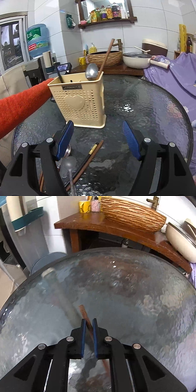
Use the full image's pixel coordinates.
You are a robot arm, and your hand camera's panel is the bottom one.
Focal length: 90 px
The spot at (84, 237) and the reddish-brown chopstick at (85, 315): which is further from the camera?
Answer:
spot at (84, 237)
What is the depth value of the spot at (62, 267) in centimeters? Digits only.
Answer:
18.2
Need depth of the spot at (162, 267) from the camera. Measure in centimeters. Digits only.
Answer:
22.3
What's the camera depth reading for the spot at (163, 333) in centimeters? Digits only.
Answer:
13.2
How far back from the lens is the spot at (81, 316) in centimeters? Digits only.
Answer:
13.7
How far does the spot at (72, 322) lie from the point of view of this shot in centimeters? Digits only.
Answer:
13.1
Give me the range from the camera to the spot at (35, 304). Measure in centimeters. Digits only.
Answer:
13.6
